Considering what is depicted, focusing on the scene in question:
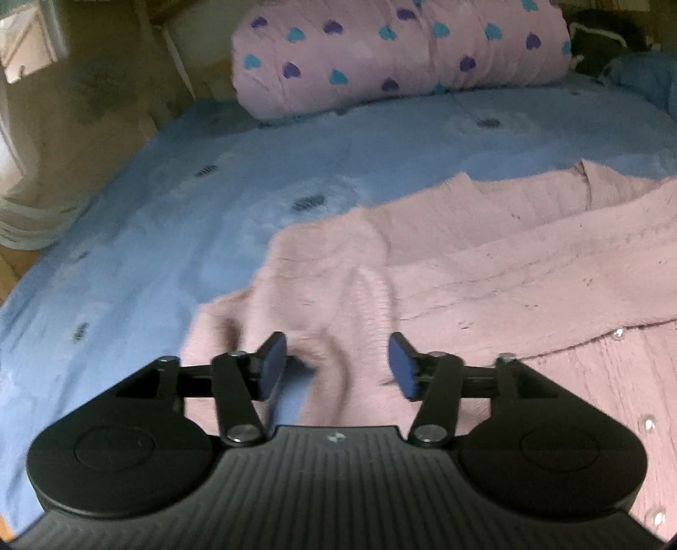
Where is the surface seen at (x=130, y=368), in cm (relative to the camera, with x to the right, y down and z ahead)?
(-20.9, 10.2, 26.0)

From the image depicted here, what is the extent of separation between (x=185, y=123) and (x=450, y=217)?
122.7 centimetres

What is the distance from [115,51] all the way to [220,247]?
1090mm

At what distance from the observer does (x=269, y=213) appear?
1.326ft

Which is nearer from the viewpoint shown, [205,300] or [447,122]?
[205,300]

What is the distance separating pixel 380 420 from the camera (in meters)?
0.169

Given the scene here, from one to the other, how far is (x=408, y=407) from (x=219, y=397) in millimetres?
129

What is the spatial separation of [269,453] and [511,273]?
0.221 m

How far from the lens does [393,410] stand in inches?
6.75

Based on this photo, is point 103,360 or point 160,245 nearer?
point 103,360

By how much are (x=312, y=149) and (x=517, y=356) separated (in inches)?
19.39

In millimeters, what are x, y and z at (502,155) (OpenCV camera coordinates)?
(221, -151, 369)

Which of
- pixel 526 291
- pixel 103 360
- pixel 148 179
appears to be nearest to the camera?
pixel 526 291

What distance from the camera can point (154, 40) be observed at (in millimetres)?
927

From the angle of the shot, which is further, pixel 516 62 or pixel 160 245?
pixel 516 62

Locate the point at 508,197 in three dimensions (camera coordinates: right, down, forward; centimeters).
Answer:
(17.5, -7.1, 28.7)

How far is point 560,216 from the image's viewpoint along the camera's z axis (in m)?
0.246

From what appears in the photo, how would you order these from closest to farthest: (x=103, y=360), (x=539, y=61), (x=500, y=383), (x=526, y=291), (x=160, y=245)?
1. (x=500, y=383)
2. (x=526, y=291)
3. (x=103, y=360)
4. (x=160, y=245)
5. (x=539, y=61)

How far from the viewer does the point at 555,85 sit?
58.0 cm

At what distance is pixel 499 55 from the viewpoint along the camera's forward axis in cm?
52.2

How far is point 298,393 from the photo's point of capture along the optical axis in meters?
0.202

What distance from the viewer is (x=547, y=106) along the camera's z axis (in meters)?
0.486

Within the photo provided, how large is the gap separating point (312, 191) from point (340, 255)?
0.546 feet
